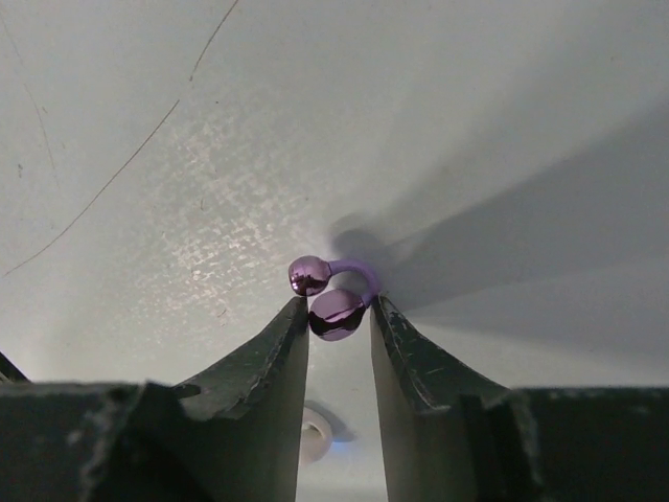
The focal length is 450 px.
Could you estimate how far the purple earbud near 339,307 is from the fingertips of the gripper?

around 6 mm

